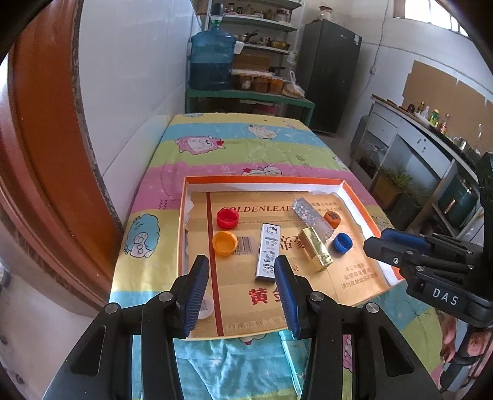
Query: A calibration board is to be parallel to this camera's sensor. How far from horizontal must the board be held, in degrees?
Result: 48°.
